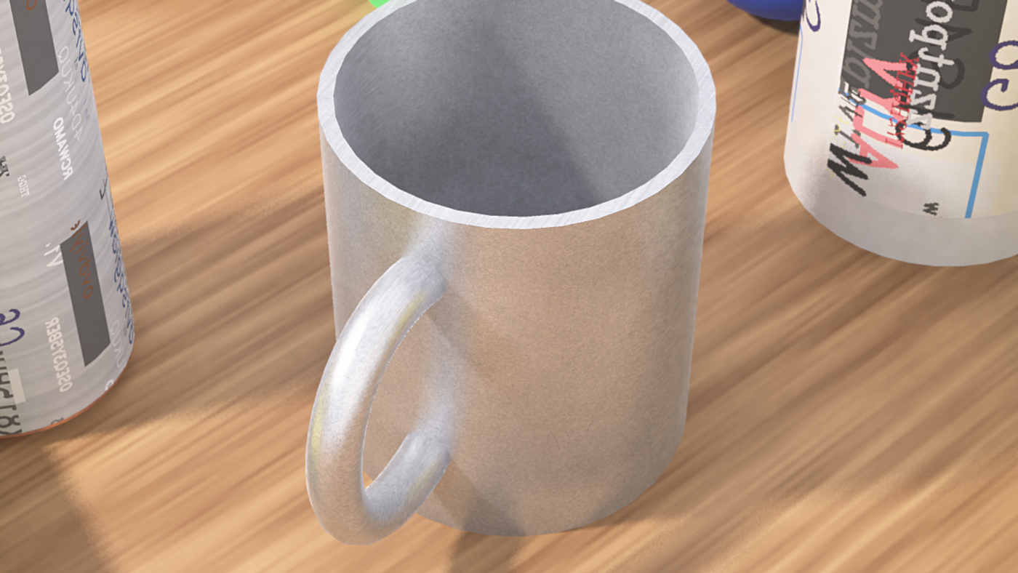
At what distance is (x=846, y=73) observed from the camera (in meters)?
0.449

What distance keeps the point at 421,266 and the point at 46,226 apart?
8.0cm

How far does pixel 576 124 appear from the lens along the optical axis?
42.9cm

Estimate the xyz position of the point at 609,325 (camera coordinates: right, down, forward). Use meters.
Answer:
(0.018, 0.007, 0.380)

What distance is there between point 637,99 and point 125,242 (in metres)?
0.132

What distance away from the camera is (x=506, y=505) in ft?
1.344

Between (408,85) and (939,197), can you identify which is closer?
(408,85)

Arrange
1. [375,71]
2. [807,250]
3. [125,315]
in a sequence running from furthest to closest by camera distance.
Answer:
[807,250], [125,315], [375,71]

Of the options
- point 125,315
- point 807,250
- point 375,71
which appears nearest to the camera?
point 375,71

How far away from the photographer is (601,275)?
0.369 metres

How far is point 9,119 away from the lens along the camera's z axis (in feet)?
1.232

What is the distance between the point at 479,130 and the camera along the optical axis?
1.418 ft

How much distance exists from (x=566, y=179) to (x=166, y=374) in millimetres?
96

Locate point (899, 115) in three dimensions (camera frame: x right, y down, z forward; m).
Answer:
(0.084, -0.037, 0.445)

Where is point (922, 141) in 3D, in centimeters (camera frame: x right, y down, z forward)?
(8.9, -3.1, 44.7)

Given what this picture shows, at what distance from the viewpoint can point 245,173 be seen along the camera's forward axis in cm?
49.3

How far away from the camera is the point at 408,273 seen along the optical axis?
36.3 cm

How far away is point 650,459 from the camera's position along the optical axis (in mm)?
419

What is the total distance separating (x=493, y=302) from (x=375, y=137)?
0.061m

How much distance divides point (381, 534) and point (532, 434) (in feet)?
0.115

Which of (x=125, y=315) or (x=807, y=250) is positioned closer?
(x=125, y=315)

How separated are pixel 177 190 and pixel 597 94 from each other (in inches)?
4.67
